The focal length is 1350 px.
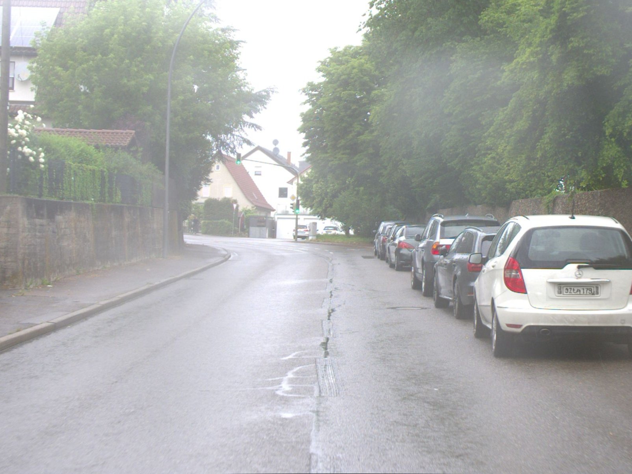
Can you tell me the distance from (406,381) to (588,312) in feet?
9.22

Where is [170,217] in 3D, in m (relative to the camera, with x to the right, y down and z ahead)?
(-5.13, -0.69, 47.84)

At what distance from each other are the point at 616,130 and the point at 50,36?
3207 cm

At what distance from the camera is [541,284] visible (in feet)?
47.9

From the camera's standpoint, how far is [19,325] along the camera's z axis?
59.0ft

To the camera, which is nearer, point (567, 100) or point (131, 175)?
point (567, 100)

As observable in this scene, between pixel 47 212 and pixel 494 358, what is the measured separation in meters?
14.6

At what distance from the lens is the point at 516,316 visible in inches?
575

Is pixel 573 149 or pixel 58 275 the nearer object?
pixel 573 149

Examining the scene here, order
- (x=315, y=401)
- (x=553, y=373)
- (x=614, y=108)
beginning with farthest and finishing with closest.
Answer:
(x=614, y=108) > (x=553, y=373) > (x=315, y=401)

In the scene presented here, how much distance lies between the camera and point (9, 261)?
25.8 m

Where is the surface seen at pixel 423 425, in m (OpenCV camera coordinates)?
(0.81, 1.41, 10.19)

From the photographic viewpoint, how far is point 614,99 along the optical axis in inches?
1009

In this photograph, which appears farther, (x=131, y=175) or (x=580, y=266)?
(x=131, y=175)

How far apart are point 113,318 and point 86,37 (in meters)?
32.0

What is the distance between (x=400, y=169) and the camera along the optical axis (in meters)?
74.5

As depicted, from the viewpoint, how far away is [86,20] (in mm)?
52562

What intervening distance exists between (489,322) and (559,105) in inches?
399

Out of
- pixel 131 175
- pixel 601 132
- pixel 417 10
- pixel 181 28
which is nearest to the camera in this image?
pixel 601 132

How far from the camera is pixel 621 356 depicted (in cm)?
1491

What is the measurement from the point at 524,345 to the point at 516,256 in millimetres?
983

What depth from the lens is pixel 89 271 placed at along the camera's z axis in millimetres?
31650

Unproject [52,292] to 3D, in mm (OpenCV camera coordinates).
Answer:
(-4815, 1019, 24813)
